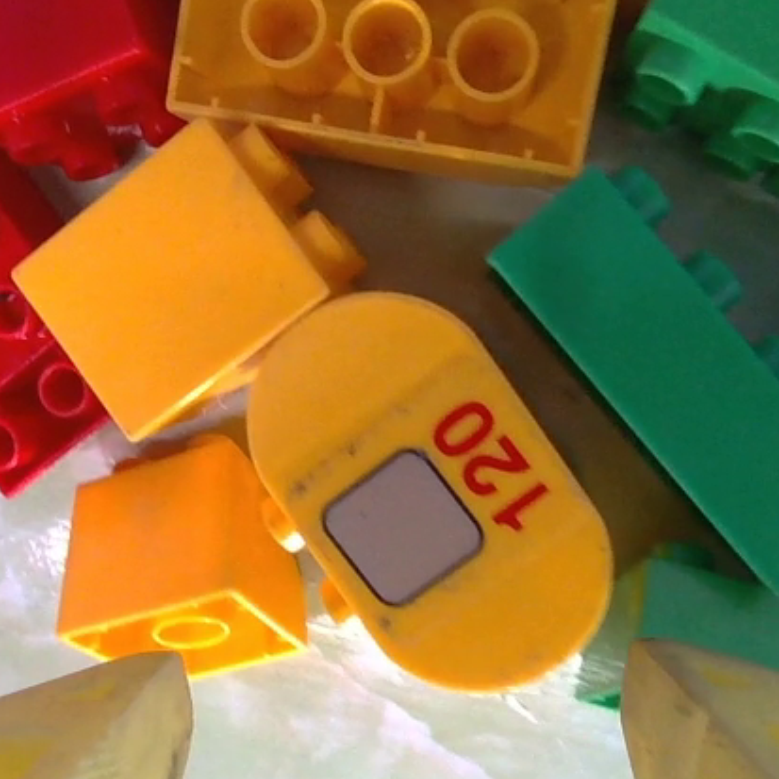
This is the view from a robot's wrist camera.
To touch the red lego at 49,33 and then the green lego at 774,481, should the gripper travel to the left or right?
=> Right.
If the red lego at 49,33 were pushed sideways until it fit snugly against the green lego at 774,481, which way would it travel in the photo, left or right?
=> Right.
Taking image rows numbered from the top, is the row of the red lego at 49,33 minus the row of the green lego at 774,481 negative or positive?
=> Negative.
